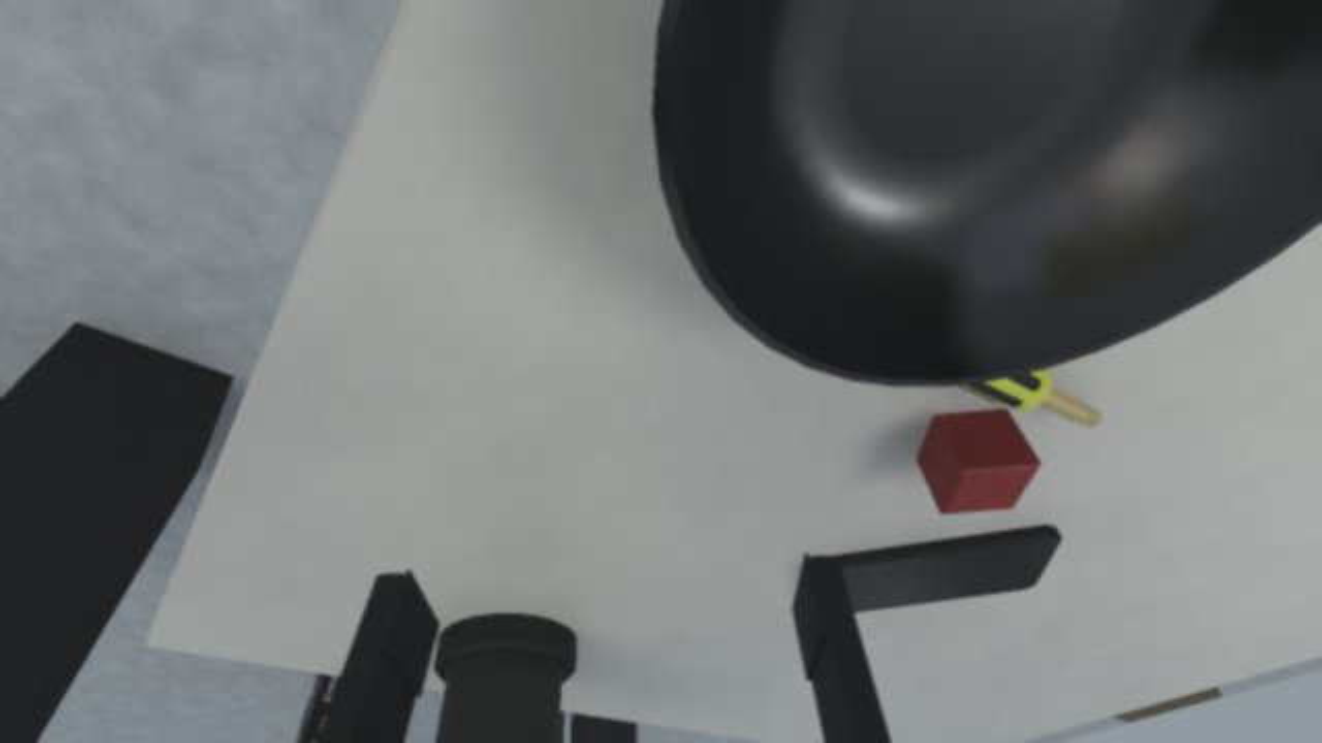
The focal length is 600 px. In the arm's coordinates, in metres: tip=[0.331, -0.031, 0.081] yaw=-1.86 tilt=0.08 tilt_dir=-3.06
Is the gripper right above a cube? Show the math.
Cube: at (976, 461)
Where the gripper would land: (611, 261)
Offset right in the image ~ 0.138 m
Offset up in the image ~ -0.085 m
Image right, in the arm's axes = (cos(yaw), sin(yaw)) = (cos(-1.86), sin(-1.86)) = (-0.285, -0.958)
Image up, in the arm's axes = (-sin(yaw), cos(yaw)) = (0.958, -0.285)
Move = offset right * image right + offset up * image up = 0.138 * (-0.285, -0.958) + (-0.085) * (0.958, -0.285) = (-0.121, -0.108) m
New position = tip + move = (0.331, -0.031) + (-0.121, -0.108) = (0.210, -0.139) m
Distance to move = sqrt((-0.121)**2 + (-0.108)**2) = 0.162 m
Lined up (within 0.02 m)? 0.162 >= 0.02, so no
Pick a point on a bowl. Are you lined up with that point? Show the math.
Bowl: at (982, 170)
Where the gripper would land: (611, 261)
Offset right in the image ~ 0.110 m
Offset up in the image ~ 0.027 m
Image right, in the arm's axes = (cos(yaw), sin(yaw)) = (cos(-1.86), sin(-1.86)) = (-0.285, -0.958)
Image up, in the arm's axes = (-sin(yaw), cos(yaw)) = (0.958, -0.285)
Move = offset right * image right + offset up * image up = 0.110 * (-0.285, -0.958) + 0.027 * (0.958, -0.285) = (-0.005, -0.113) m
New position = tip + move = (0.331, -0.031) + (-0.005, -0.113) = (0.326, -0.144) m
Distance to move = sqrt((-0.005)**2 + (-0.113)**2) = 0.113 m
Lined up (within 0.02 m)? 0.113 >= 0.02, so no
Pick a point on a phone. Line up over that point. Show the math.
Phone: at (949, 568)
Where the gripper would land: (611, 261)
Offset right in the image ~ 0.176 m
Offset up in the image ~ -0.216 m
Image right, in the arm's axes = (cos(yaw), sin(yaw)) = (cos(-1.86), sin(-1.86)) = (-0.285, -0.958)
Image up, in the arm's axes = (-sin(yaw), cos(yaw)) = (0.958, -0.285)
Move = offset right * image right + offset up * image up = 0.176 * (-0.285, -0.958) + (-0.216) * (0.958, -0.285) = (-0.257, -0.107) m
New position = tip + move = (0.331, -0.031) + (-0.257, -0.107) = (0.074, -0.138) m
Distance to move = sqrt((-0.257)**2 + (-0.107)**2) = 0.278 m
Lined up already (within 0.02 m)? 0.278 >= 0.02, so no
